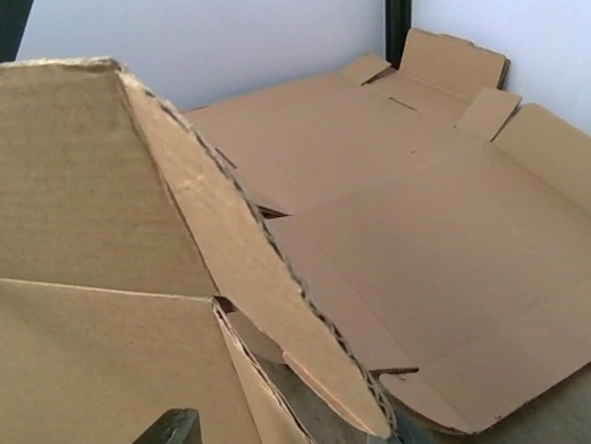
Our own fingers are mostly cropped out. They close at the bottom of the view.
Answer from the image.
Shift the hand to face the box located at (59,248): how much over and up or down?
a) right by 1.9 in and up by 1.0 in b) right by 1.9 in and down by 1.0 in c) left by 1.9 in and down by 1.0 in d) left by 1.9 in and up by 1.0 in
d)
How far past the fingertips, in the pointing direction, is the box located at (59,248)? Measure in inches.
1.1 in
